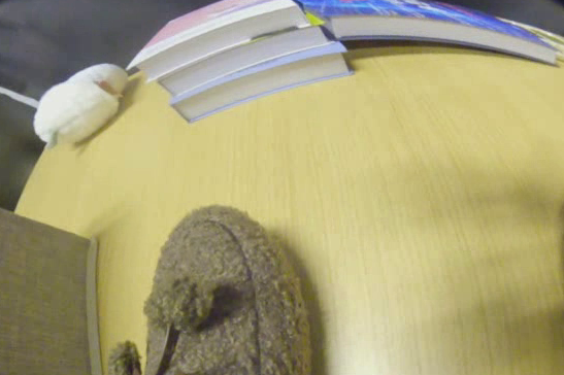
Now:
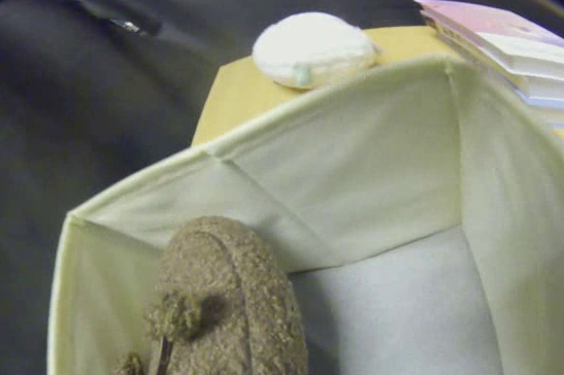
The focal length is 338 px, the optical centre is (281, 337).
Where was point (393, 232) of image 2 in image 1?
hidden
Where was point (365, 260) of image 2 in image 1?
hidden
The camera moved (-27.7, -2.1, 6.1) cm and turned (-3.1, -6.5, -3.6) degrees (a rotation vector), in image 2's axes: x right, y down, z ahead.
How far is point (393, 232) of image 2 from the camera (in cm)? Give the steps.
Same point in image 1: hidden, so can't triangulate
Depth ≈ 19.5 cm
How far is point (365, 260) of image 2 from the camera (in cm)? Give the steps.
Same point in image 1: hidden, so can't triangulate
Depth ≈ 22.5 cm
